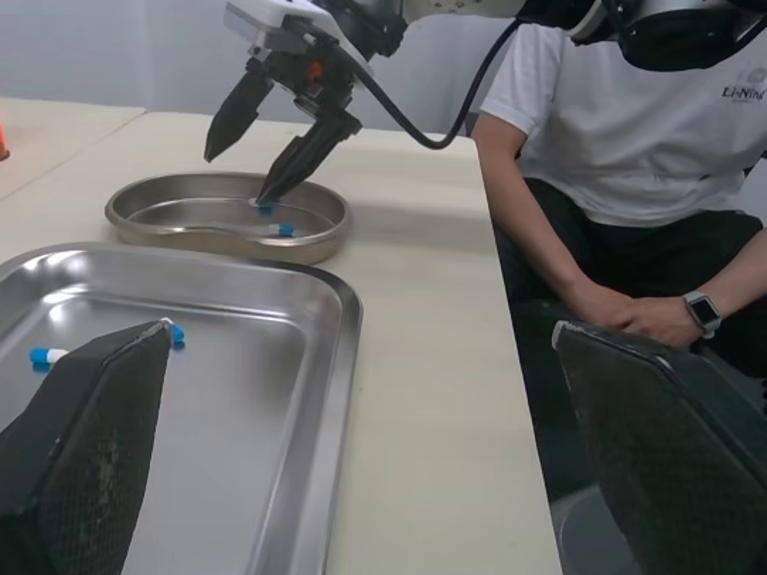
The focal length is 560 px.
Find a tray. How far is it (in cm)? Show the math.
Location: (193, 211)
Edges: (111, 199), (348, 228)
Span in pixels = √((348 - 111)² + (228 - 199)²) = 239 px
True span ≈ 17.7 cm
Depth = focal length × true span / span in pixels = 560 × 17.7 / 239 = 41.5 cm
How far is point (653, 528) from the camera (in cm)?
7.4
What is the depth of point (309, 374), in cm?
28.0
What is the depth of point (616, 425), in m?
0.08
